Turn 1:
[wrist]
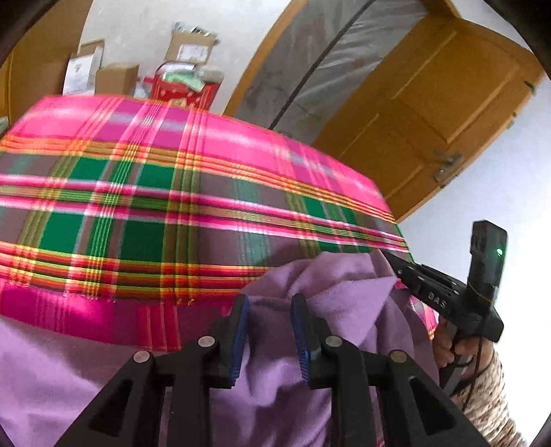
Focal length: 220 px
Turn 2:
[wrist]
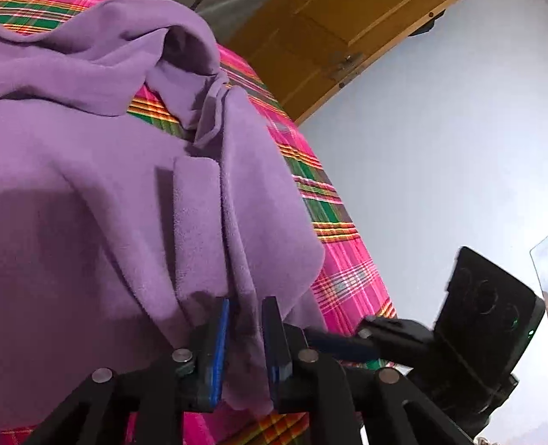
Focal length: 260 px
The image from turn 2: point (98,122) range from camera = 6.0 in
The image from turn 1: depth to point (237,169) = 10.2 in
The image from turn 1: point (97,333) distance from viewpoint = 3.6 in
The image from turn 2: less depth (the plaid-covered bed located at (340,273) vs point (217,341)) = point (217,341)
